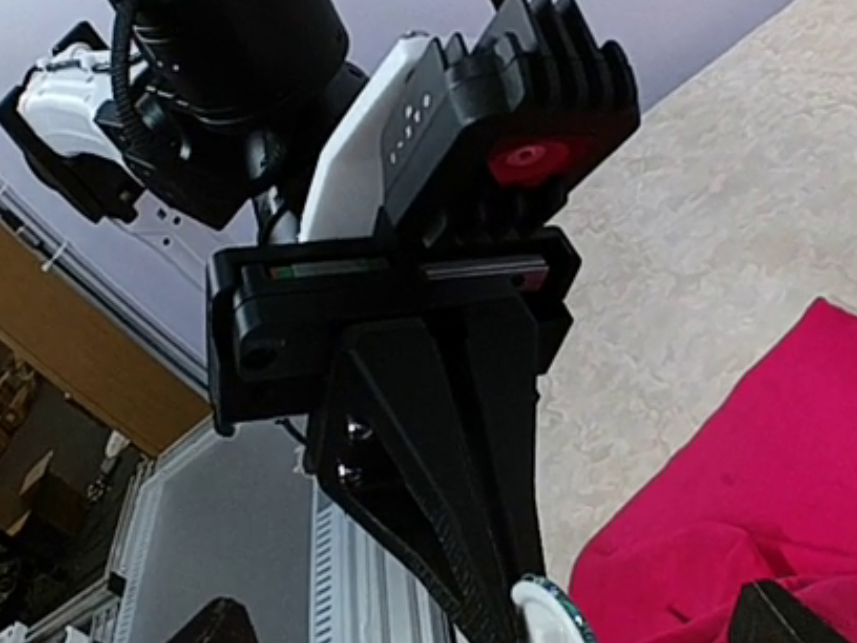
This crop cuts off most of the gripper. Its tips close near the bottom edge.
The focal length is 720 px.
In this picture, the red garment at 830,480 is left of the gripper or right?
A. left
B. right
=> B. right
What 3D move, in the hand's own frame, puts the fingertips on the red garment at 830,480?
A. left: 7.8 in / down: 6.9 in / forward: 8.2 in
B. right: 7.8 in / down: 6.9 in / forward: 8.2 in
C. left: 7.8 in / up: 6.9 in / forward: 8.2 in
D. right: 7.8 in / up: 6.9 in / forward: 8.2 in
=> B. right: 7.8 in / down: 6.9 in / forward: 8.2 in
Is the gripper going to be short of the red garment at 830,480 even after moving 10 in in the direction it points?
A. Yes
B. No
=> B. No
